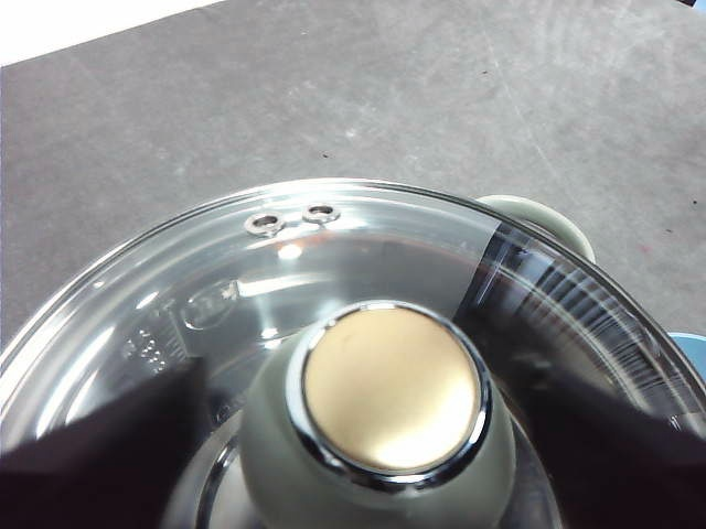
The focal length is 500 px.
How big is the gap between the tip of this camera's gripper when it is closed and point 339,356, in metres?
0.021

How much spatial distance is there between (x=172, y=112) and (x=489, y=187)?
0.959 feet

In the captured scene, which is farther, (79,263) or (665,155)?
(665,155)

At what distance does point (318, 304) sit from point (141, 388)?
10.8 cm

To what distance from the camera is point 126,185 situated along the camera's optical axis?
0.400 metres

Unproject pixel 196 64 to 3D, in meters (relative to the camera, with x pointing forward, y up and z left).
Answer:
(0.509, 0.204, 0.166)

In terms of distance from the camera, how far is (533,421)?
0.387 feet

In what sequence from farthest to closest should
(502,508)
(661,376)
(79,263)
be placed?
(79,263)
(661,376)
(502,508)

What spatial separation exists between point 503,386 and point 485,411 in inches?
4.43

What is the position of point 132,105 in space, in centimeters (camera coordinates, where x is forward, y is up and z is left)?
(46.2, 14.7, 21.0)

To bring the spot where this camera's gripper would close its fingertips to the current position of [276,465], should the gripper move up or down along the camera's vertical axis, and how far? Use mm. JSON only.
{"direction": "down", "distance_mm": 18}

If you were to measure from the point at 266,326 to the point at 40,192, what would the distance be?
29.3 cm

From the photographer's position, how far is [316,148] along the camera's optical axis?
44.5cm

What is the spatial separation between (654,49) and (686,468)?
2.171 feet

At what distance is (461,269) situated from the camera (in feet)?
0.691

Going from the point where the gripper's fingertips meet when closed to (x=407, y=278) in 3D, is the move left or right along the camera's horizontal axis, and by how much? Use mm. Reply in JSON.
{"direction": "right", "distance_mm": 20}

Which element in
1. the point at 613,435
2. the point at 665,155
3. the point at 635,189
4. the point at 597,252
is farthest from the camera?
the point at 665,155

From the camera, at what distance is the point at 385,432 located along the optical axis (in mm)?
103

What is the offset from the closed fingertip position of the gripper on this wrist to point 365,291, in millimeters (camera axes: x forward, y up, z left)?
(79, 16, -2)

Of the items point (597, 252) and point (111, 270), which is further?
point (597, 252)

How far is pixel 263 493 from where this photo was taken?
0.114m

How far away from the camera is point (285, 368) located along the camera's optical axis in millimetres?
120

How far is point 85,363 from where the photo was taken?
0.177m

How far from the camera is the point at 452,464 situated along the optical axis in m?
0.100

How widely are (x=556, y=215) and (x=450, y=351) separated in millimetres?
155

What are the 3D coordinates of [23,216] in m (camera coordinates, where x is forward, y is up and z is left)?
(0.377, 0.037, 0.253)
